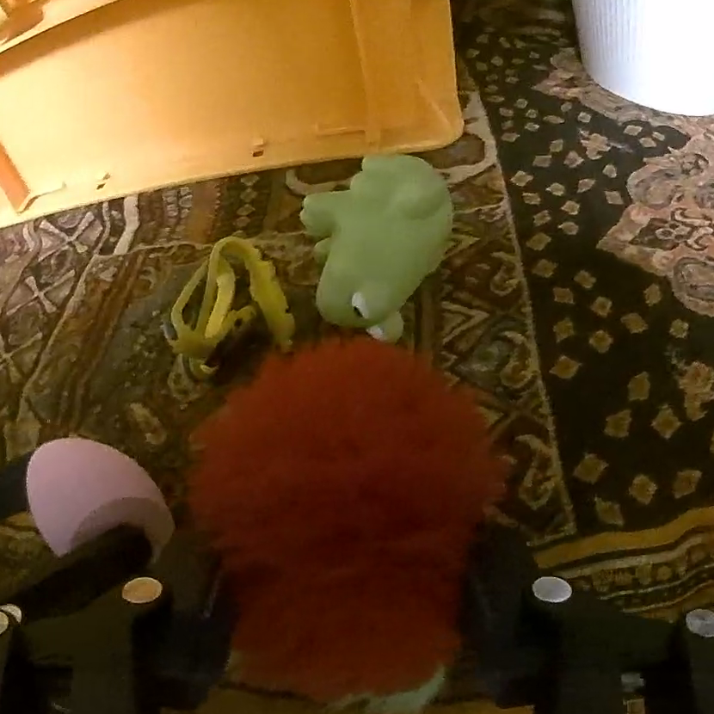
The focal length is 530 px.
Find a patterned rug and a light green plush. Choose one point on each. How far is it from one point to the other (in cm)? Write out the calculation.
Patterned rug: pixel (712, 412), depth: about 14.5 cm
Light green plush: pixel (382, 233), depth: about 16.4 cm
Gap in the image plane: about 12.4 cm
Depth gap = 16.4 - 14.5 = 1.9 cm
Straight-line distance = sqrt(gap in the image plane^2 + depth gap^2) = sqrt(12.4^2 + 1.9^2) = 12.5 cm
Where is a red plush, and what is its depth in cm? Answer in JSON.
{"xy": [344, 482], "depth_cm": 9.8}
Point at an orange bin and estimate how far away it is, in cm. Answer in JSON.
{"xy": [114, 70], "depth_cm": 21.2}
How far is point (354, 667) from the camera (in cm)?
9.0
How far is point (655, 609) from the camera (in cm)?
11.5
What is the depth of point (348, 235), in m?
0.167
